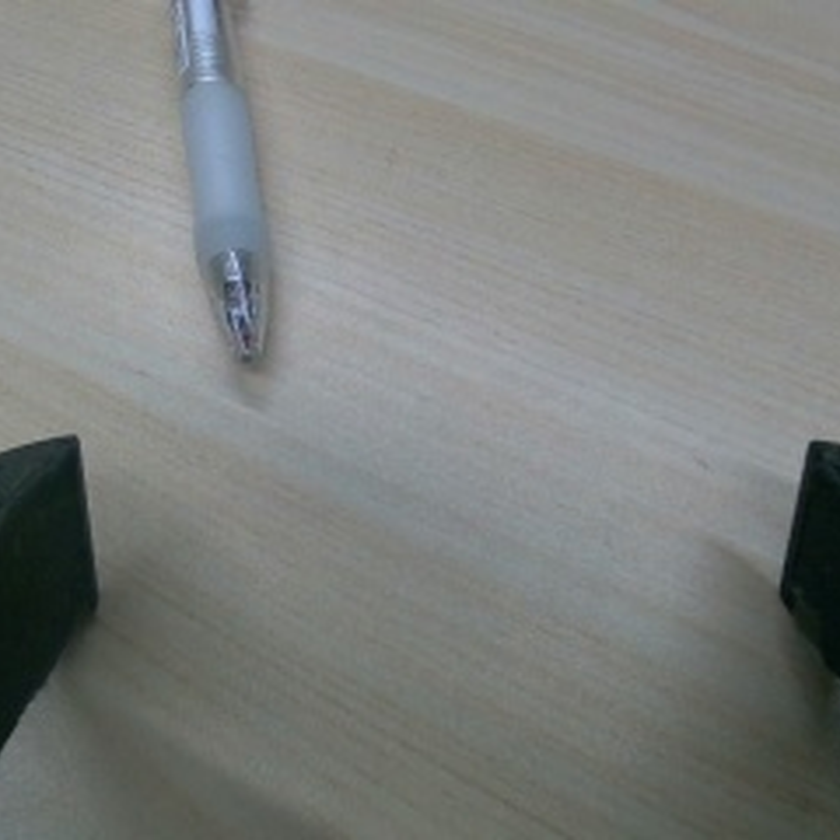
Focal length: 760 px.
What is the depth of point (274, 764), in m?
0.093
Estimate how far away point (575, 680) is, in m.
0.097
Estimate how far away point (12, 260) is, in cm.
12.7
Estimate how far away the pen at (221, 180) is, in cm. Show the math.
Real span ≈ 1.0 cm
Edges: (195, 183), (258, 177)
Span in pixels = √((258 - 195)² + (183 - 177)²) = 63 px
Depth = focal length × real span / span in pixels = 760 × 1.0 / 63 = 12.1 cm
